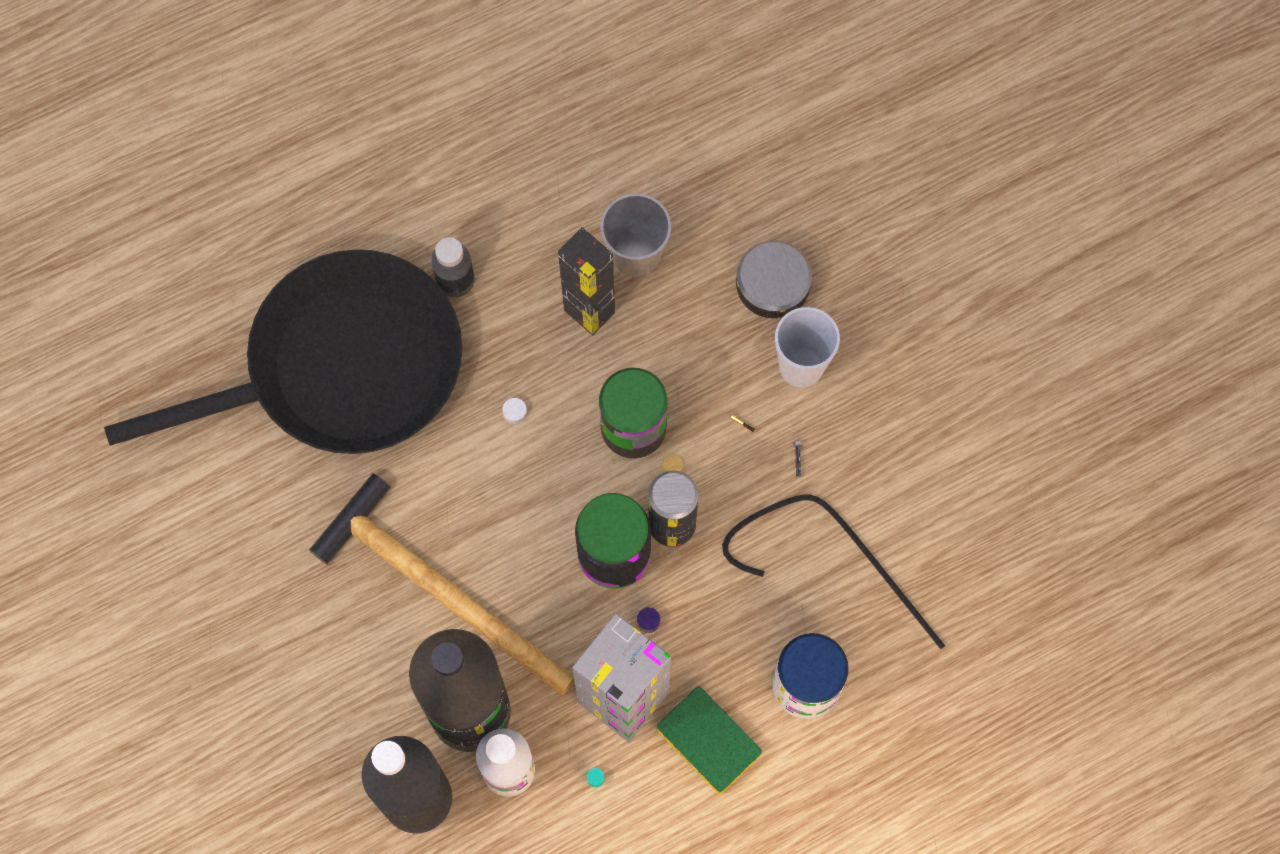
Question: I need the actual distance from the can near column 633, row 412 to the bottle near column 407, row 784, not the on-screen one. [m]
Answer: 0.48

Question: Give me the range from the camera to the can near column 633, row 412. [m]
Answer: 2.53

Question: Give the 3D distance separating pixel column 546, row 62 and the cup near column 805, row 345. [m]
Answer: 0.46

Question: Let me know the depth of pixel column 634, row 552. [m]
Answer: 2.47

